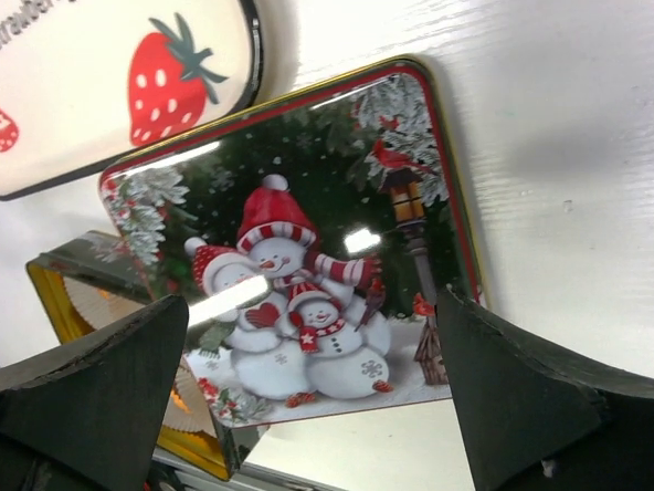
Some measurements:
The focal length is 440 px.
The z-distance from the camera to the spot at <567, 342> is 202 millimetres.
In this image, the depth of the spot at <477, 119> is roughly 175 millimetres.
The spot at <72, 34> is more remote from the camera than the spot at <487, 274> by 56 millimetres.
The distance between the lens and the spot at <388, 254> is 198 millimetres.
